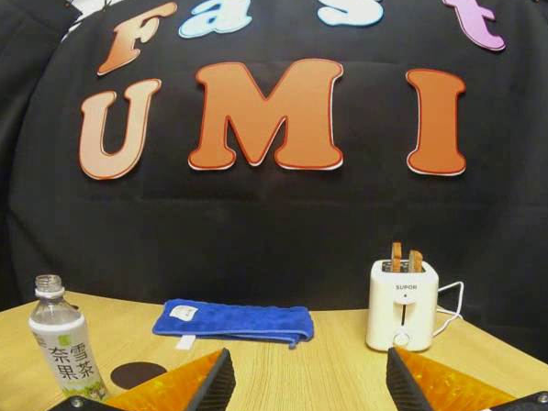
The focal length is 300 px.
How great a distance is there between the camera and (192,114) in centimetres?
69.8

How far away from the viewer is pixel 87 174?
2.269 ft

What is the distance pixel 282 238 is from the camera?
695 mm

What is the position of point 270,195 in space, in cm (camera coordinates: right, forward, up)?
(-0.9, 69.1, 2.6)

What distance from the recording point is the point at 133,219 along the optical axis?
0.72m

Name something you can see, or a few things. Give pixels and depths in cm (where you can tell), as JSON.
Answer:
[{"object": "white toaster", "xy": [401, 305], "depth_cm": 42.3}, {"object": "dark round coaster", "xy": [138, 373], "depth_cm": 34.7}, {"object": "folded blue towel", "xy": [233, 320], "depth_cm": 55.5}, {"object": "uncapped clear water bottle", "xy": [66, 346]}]

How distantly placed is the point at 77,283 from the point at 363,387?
2.628ft

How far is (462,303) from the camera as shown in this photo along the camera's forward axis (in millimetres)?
629

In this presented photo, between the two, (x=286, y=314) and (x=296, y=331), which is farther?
(x=286, y=314)

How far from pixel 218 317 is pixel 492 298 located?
67.7 cm

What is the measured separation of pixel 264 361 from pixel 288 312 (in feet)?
0.59

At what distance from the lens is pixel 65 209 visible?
0.68 metres

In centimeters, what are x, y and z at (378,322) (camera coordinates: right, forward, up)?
(17.6, 44.5, -22.7)

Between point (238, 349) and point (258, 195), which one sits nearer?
point (238, 349)

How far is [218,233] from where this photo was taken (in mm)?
711

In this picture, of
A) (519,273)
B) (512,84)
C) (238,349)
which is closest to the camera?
(238,349)

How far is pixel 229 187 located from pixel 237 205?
5.2cm

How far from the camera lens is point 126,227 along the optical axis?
2.369ft
